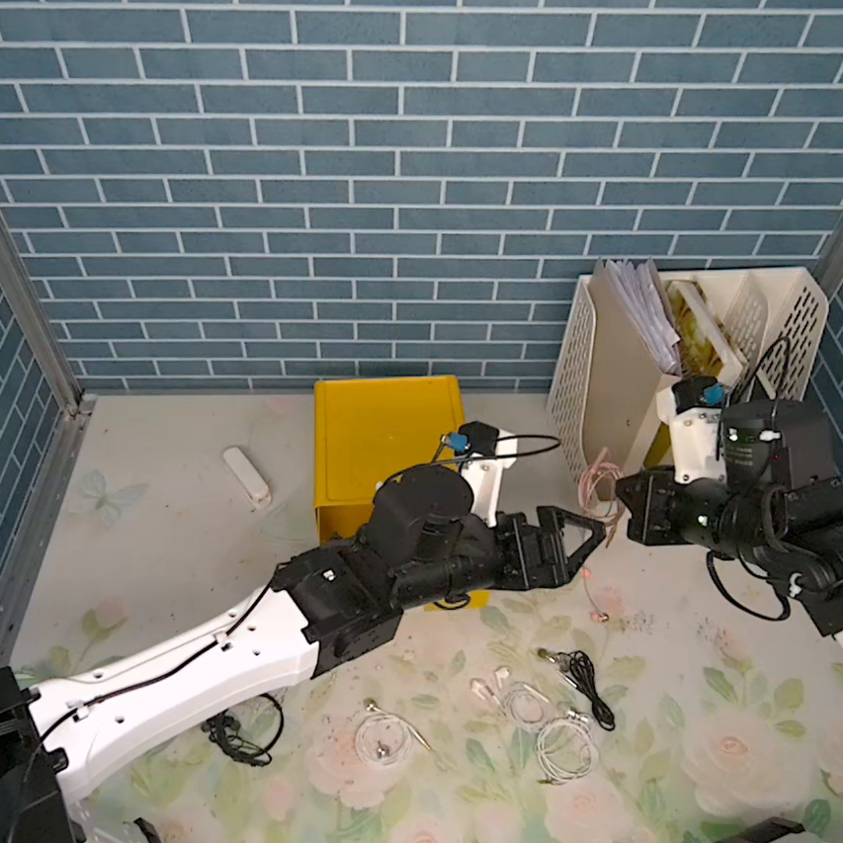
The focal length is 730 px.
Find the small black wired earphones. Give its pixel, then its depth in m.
(576, 665), 0.922 m
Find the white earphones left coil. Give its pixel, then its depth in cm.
(380, 737), 86.6 cm
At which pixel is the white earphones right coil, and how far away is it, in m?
(566, 747), 0.858 m
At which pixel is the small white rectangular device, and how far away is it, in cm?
(252, 480), 108.3 cm
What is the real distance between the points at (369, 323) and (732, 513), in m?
0.712
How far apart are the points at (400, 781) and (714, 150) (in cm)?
88.2
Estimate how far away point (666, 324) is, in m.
0.882
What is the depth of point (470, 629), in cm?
96.7
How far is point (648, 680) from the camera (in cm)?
92.0
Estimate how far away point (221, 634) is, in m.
0.489
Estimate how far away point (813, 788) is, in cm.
84.2
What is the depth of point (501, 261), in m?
1.075
